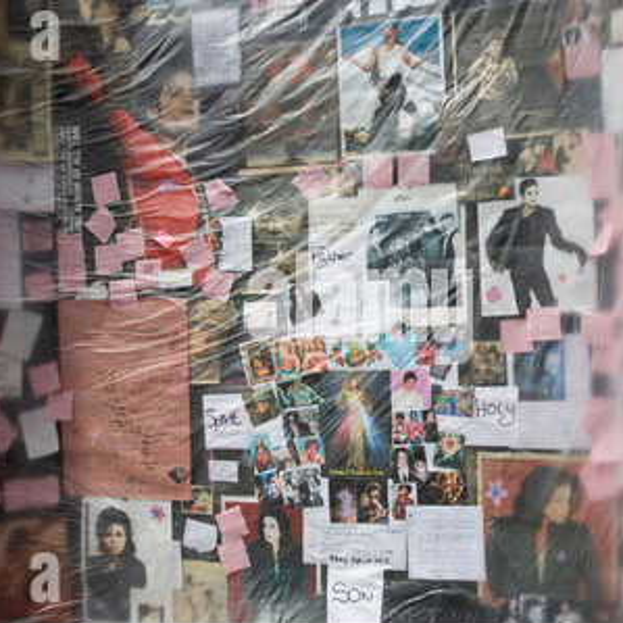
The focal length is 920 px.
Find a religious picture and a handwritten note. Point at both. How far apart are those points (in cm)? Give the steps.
Religious picture: at (355, 421), depth ~ 217.1 cm
Handwritten note: at (446, 542), depth ~ 213.0 cm
Difference in the image plane ~ 34.8 cm
Depth difference = 217.1 - 213.0 = 4.1 cm
Total distance = sqrt(difference in the image plane**2 + depth difference**2) = sqrt(34.8**2 + 4.1**2) = 35.0 cm
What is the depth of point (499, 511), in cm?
210.8
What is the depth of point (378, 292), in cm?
213.6
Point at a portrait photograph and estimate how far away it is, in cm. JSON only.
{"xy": [565, 536], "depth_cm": 206.4}
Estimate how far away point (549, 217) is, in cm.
207.0
